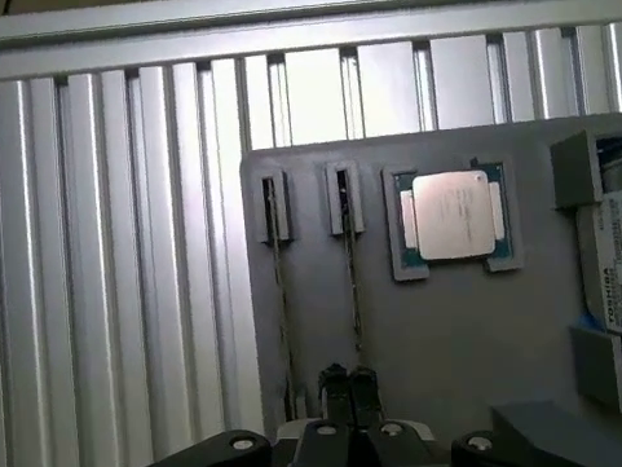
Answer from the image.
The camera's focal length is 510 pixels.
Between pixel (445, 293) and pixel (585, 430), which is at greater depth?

pixel (445, 293)

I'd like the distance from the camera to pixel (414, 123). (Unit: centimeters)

27.3

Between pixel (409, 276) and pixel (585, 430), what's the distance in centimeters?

9.9

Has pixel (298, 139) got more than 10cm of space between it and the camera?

yes

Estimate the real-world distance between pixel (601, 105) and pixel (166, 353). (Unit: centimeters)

26.8

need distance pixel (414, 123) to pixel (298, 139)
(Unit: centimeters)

6.3

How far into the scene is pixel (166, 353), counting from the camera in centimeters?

27.0

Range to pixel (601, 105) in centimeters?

27.2

